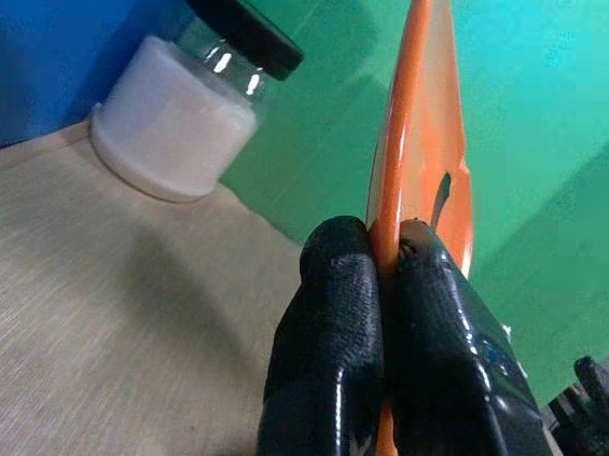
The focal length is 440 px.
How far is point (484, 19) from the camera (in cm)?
42.1
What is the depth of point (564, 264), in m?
0.526
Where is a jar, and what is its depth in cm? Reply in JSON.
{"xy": [146, 144], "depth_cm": 33.6}
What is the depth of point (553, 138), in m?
0.467
